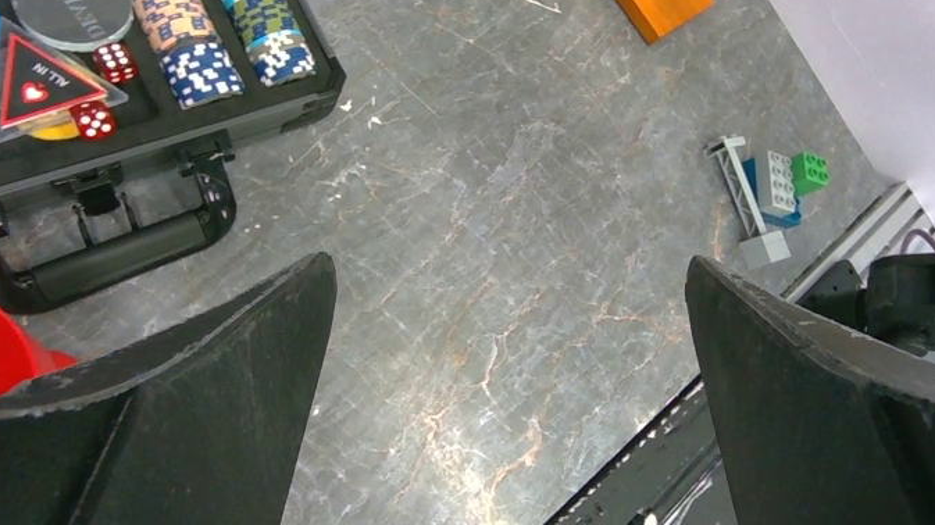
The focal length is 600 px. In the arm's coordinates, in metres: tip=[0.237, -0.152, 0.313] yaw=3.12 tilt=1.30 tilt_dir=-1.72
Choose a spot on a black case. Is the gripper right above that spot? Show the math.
Black case: at (25, 171)
Where the gripper would land: (324, 378)
Error right in the picture ≈ -0.177 m
Error up in the picture ≈ 0.094 m
Picture right, in the arm's axes = (cos(yaw), sin(yaw)) = (cos(3.12), sin(3.12)) = (-1.000, 0.022)
Picture up, in the arm's axes = (-sin(yaw), cos(yaw)) = (-0.022, -1.000)
Move = error right * picture right + error up * picture up = -0.177 * (-1.000, 0.022) + 0.094 * (-0.022, -1.000) = (0.175, -0.098) m
Target = tip + move = (0.237, -0.152) + (0.175, -0.098) = (0.412, -0.250) m
Length of the move = sqrt(0.175^2 + (-0.098)^2) = 0.201 m
Lined up (within 0.02 m)? 0.201 >= 0.02, so no
